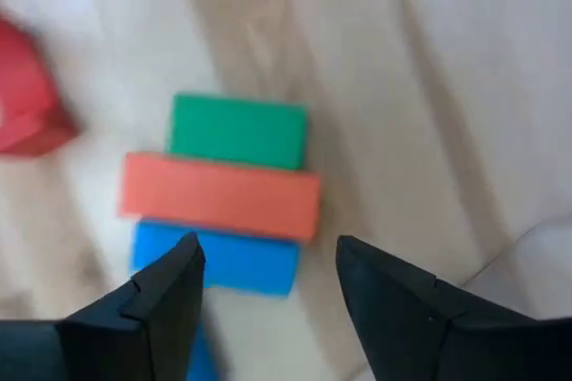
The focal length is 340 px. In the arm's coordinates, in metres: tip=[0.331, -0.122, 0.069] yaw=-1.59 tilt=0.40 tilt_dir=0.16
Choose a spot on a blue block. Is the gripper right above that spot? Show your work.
Blue block: pixel (250, 260)
Where the gripper would land: (269, 240)
Offset right in the image ≈ -0.009 m
Offset up in the image ≈ -0.009 m
Image right, in the arm's axes = (cos(yaw), sin(yaw)) = (cos(-1.59), sin(-1.59)) = (-0.019, -1.000)
Image up, in the arm's axes = (-sin(yaw), cos(yaw)) = (1.000, -0.019)
Move = offset right × image right + offset up × image up = -0.009 × (-0.019, -1.000) + (-0.009) × (1.000, -0.019) = (-0.009, 0.009) m
Goal = tip + move = (0.331, -0.122) + (-0.009, 0.009) = (0.322, -0.113) m
Distance to move = √((-0.009)² + 0.009²) = 0.013 m
Lined up (within 0.02 m)? 0.013 < 0.02, so yes
